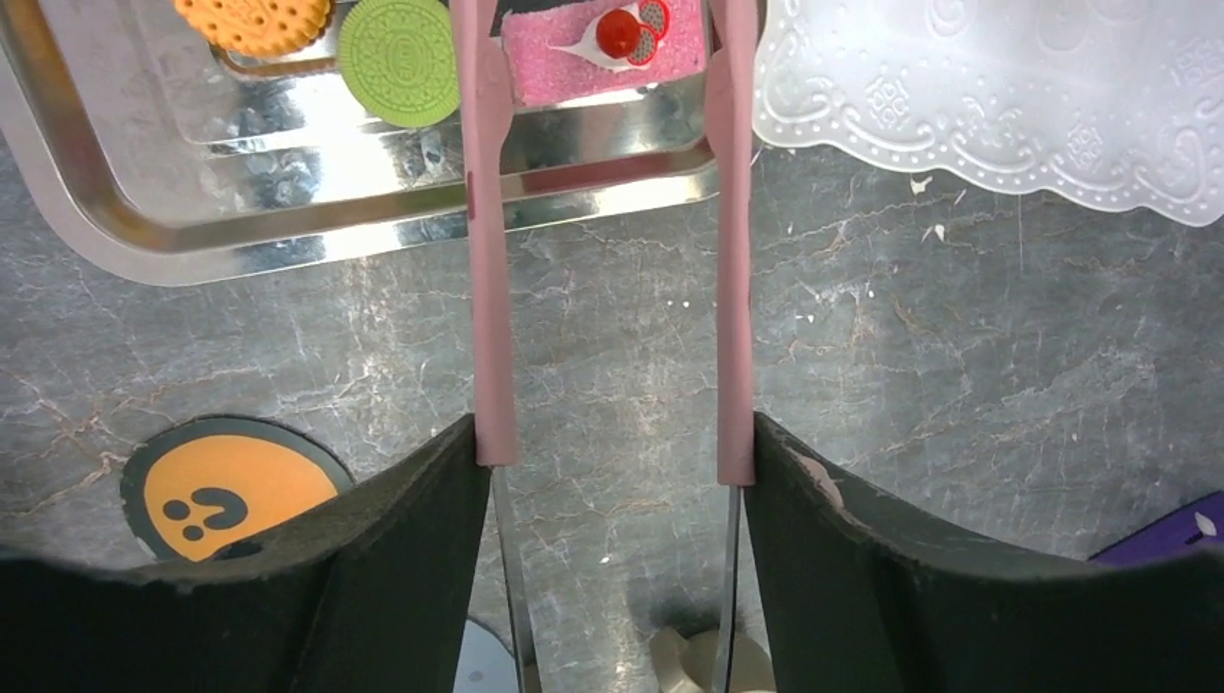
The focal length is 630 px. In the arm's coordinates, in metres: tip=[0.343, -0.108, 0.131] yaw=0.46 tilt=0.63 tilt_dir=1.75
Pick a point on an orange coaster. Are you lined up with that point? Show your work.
Orange coaster: pixel (253, 28)
Going straight down, the gripper lands at: (559, 315)
Gap right in the picture ≈ -0.097 m
Gap up in the picture ≈ 0.103 m
Picture right, in the arm's axes = (cos(yaw), sin(yaw)) = (cos(0.46), sin(0.46)) = (0.896, 0.444)
Picture up, in the arm's axes = (-sin(yaw), cos(yaw)) = (-0.444, 0.896)
Move = gap right · picture right + gap up · picture up = -0.097 · (0.896, 0.444) + 0.103 · (-0.444, 0.896) = (-0.133, 0.049) m
Goal = tip + move = (0.343, -0.108) + (-0.133, 0.049) = (0.210, -0.059) m
Length of the move = √((-0.133)² + 0.049²) = 0.142 m
Lined up (within 0.02 m)? 0.142 ≥ 0.02, so no
